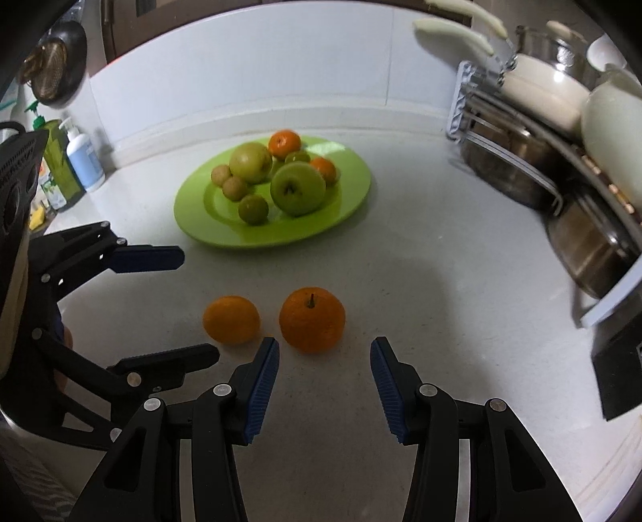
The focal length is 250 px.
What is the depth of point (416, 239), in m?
0.220
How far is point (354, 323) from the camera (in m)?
0.171
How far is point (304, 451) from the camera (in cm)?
12.0
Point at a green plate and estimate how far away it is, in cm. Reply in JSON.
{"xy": [353, 201], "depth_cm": 22.2}
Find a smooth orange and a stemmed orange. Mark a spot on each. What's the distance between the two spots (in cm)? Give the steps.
Smooth orange: at (232, 320), depth ≈ 14.4 cm
Stemmed orange: at (312, 319), depth ≈ 13.7 cm
Gap across the image ≈ 5.0 cm
Depth gap = 14.4 - 13.7 = 0.7 cm
Distance = √(gap across the image² + depth gap²) = √(5.0² + 0.7²) = 5.0 cm
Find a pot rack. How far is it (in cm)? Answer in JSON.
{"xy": [522, 161], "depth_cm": 21.3}
